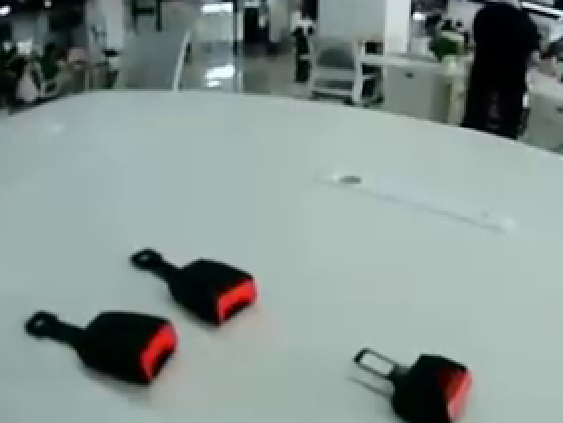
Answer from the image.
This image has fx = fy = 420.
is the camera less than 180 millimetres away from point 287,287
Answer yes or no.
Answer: No
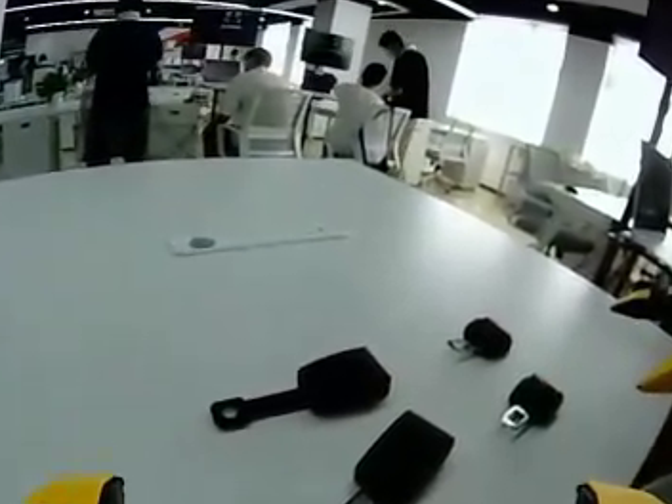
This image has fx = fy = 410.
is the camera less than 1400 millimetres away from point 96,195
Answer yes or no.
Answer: Yes
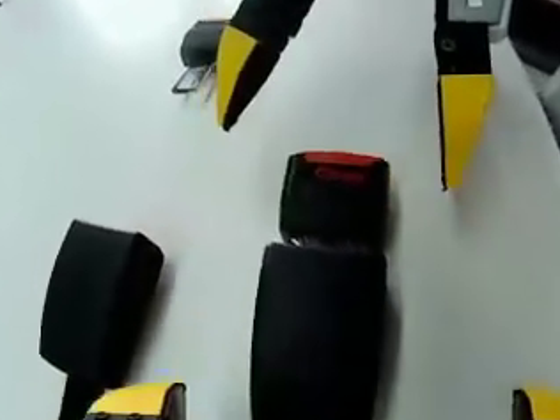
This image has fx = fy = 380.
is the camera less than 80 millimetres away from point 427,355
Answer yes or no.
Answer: No
